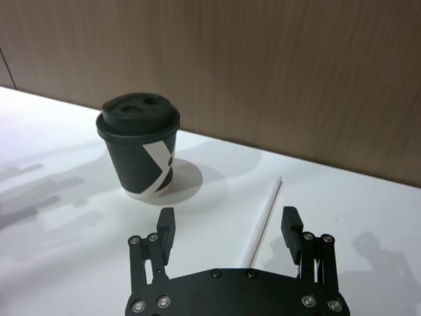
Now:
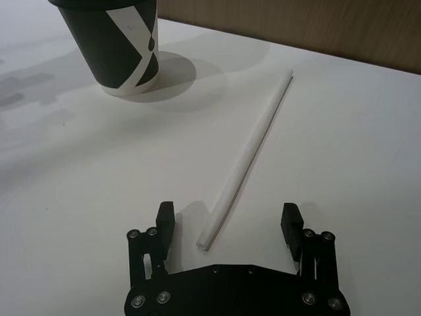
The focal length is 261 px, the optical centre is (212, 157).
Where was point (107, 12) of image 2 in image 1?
[143, 145]
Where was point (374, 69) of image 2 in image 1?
[346, 174]
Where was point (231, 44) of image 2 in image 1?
[230, 151]
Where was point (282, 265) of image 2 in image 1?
out of view
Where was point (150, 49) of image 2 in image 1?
[169, 164]
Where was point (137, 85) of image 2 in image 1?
[156, 190]
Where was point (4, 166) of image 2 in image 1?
[43, 265]
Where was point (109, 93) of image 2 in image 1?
[132, 196]
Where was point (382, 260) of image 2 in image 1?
out of view
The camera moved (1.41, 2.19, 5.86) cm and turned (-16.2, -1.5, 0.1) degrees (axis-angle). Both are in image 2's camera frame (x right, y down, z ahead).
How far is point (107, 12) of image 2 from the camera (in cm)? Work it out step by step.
In image 1: (143, 145)
Lens distortion: small
Without the rotation = (143, 145) rotated by (16.2, 1.5, -0.1) degrees = (147, 68)
Parallax in y = 68 − 12 = 56 px
Pixels from centre = 68 − 157 = -89 px
Depth = (focal length × move down − pixels from centre × move ahead) ÷ parallax = (261 × 2.19 − (-89) × 5.86) ÷ 56 = (571.59 − (-521.54)) ÷ 56 = 1093.13 ÷ 56 = 19.5 cm
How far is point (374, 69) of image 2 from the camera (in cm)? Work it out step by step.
In image 1: (346, 174)
Lens distortion: small
Without the rotation = (346, 174) rotated by (16.2, 1.5, -0.1) degrees = (358, 99)
Parallax in y = 99 − 69 = 30 px
Pixels from centre = 99 − 157 = -58 px
Depth = (focal length × move down − pixels from centre × move ahead) ÷ parallax = (261 × 2.19 − (-58) × 5.86) ÷ 30 = (571.59 − (-339.88)) ÷ 30 = 911.47 ÷ 30 = 30.4 cm
